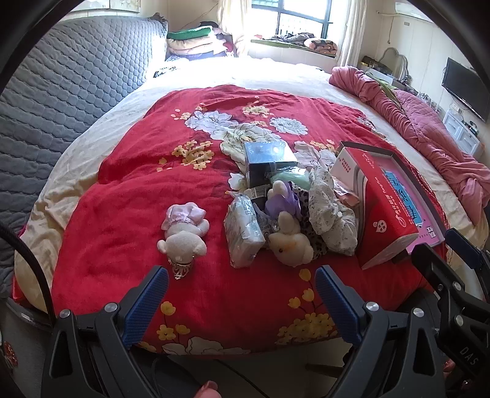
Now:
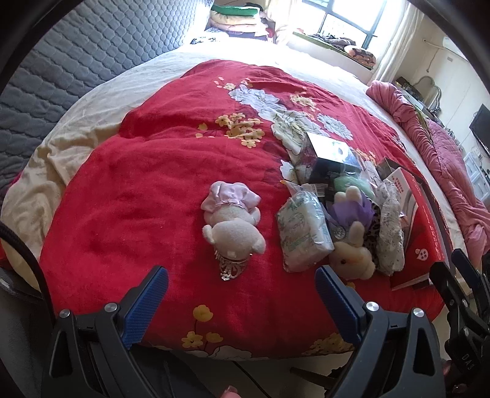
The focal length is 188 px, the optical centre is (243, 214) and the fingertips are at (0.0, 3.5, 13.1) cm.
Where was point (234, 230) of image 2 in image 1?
[177, 240]
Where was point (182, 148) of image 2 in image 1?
[144, 184]
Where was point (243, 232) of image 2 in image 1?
[184, 241]
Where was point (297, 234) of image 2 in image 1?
[234, 235]
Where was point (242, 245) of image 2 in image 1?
[184, 251]
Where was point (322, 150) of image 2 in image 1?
[255, 156]
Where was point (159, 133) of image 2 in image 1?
[128, 174]
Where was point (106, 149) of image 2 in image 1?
[89, 197]
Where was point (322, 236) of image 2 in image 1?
[250, 231]
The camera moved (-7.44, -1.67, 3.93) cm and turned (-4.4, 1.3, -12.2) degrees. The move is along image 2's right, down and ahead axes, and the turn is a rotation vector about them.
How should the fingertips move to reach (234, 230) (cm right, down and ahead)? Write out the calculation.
Same point in image 1: (177, 240)
Lens distortion: small
With the camera's turn undone = (177, 240) rotated by (4.4, -1.3, 12.2) degrees = (170, 211)
Parallax in x = 170 − 234 = -64 px
Pixels from centre = 170 − 243 = -73 px
Depth = (focal length × move right − pixels from centre × move ahead) ÷ parallax = (188 × (-7.44) − (-73) × 3.93) ÷ (-64) = (-1398.72 − (-286.89)) ÷ (-64) = -1111.83 ÷ (-64) = 17.4 cm
Right of the camera = (x − centre x) × depth ÷ focal length = (234 − 243) × 17.4 ÷ 188 = -0.8 cm
Down from the camera = (y − centre y) × depth ÷ focal length = (230 − 214) × 17.4 ÷ 188 = 1.5 cm
Offset = (right, down, depth) − fingertips = (-0.8, 1.5, 17.4) − (0.0, 3.5, 13.1) = (-0.8, -2.0, 4.3) cm
If I closed now, would that point be between the fingertips? no
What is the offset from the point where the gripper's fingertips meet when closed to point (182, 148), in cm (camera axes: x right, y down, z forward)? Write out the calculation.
Same point in image 1: (144, 184)
Lens distortion: too large to triangulate
Depth ≈ 24.3 cm
Right of the camera ≈ -8.6 cm
Down from the camera ≈ -9.3 cm
Offset = (right, down, depth) − fingertips = (-8.6, -9.3, 24.3) − (0.0, 3.5, 13.1) = (-8.6, -12.8, 11.2) cm
If I closed now, would that point be between the fingertips? no
